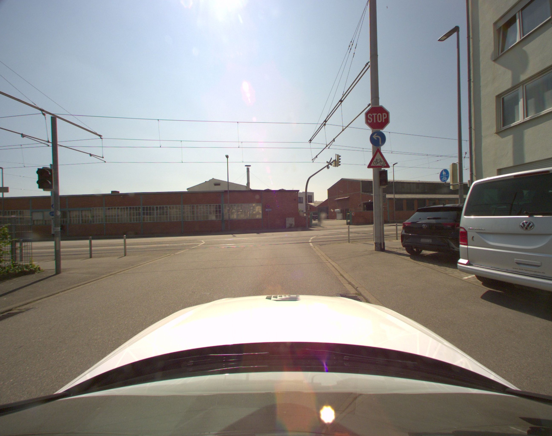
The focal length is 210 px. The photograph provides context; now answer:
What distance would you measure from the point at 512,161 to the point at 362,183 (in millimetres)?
32111

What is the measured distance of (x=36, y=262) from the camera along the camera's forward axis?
5.88 meters

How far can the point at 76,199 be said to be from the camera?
87.0 ft

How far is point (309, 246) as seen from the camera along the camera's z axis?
32.4 ft

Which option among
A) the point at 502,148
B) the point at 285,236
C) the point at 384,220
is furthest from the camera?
the point at 384,220

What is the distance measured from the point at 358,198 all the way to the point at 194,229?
96.8 ft

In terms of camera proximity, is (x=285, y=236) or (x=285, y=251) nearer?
(x=285, y=251)

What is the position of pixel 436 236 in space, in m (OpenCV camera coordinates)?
(4.05, 0.51, 5.35)

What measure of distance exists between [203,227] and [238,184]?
58.8 feet

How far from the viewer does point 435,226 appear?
5.39m

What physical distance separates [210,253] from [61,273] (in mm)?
4117

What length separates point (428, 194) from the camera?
40814 millimetres

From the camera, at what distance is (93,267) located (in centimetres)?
611

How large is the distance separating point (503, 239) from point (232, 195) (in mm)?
25667

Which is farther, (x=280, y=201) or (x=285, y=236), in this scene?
(x=280, y=201)

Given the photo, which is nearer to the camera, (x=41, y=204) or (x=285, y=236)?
(x=285, y=236)

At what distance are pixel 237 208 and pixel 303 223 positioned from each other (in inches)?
358

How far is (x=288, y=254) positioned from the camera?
25.7 ft

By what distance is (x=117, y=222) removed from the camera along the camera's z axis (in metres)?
26.2

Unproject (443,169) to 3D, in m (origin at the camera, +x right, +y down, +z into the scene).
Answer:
(7.40, -2.13, 9.34)

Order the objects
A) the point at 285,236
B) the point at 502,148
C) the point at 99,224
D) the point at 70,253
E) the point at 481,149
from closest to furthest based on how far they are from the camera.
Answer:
the point at 502,148 < the point at 481,149 < the point at 70,253 < the point at 285,236 < the point at 99,224

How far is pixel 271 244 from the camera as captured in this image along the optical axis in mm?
10676

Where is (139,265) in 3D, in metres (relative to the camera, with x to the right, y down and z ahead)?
(-4.42, 1.51, 6.51)
